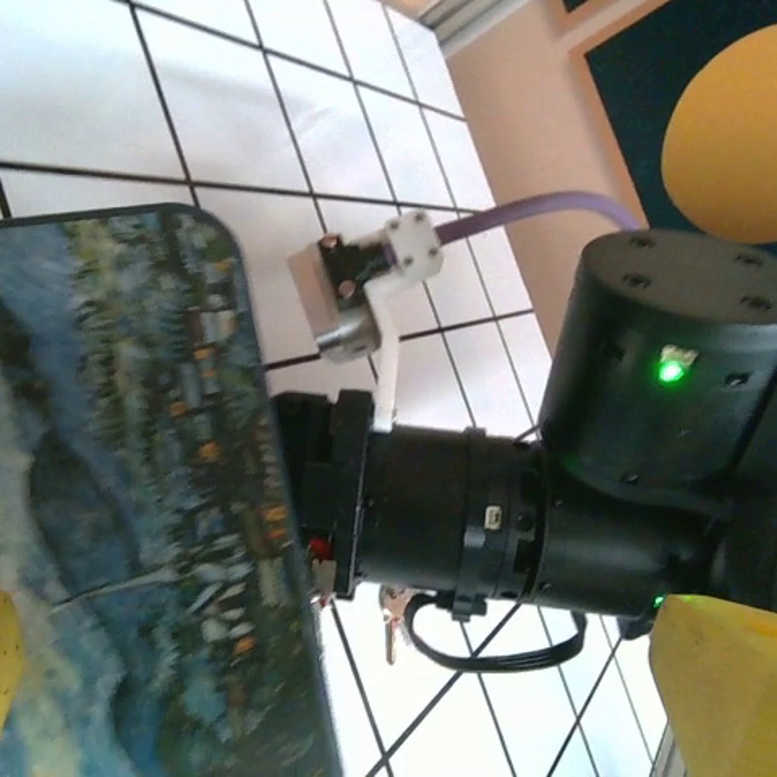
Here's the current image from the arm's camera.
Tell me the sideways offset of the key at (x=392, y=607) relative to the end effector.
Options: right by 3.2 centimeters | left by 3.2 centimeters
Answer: right by 3.2 centimeters
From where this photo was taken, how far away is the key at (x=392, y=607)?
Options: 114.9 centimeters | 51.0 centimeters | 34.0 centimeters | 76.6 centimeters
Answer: 34.0 centimeters
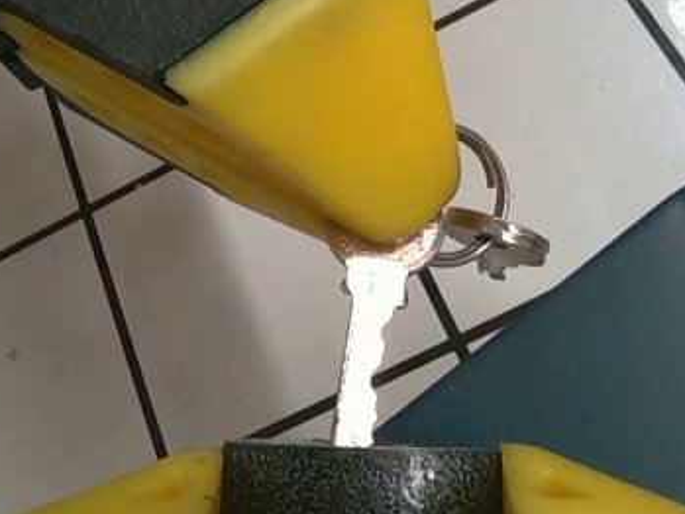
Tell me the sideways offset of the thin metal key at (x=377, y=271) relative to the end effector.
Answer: right by 0.3 centimeters
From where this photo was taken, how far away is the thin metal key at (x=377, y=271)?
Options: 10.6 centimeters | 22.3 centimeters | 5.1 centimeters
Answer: 10.6 centimeters
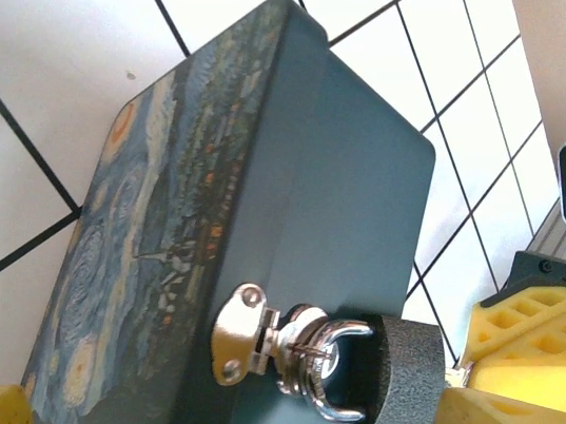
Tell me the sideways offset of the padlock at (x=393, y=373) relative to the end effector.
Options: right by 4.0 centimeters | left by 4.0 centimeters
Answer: right by 4.0 centimeters
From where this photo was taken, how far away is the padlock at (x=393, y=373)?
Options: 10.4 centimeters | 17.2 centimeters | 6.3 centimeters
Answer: 10.4 centimeters
